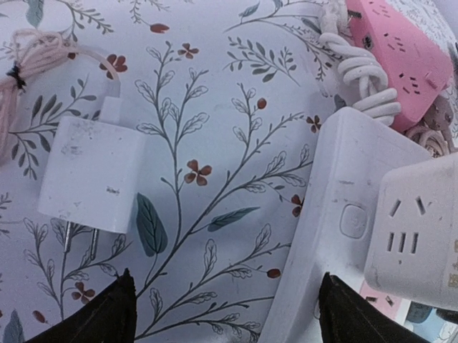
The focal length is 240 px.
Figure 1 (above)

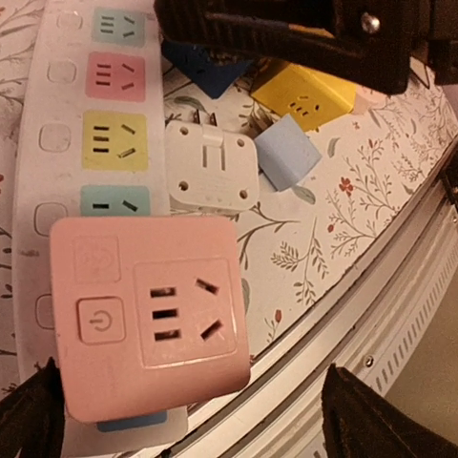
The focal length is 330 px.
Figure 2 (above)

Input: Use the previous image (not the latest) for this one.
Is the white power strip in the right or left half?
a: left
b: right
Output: b
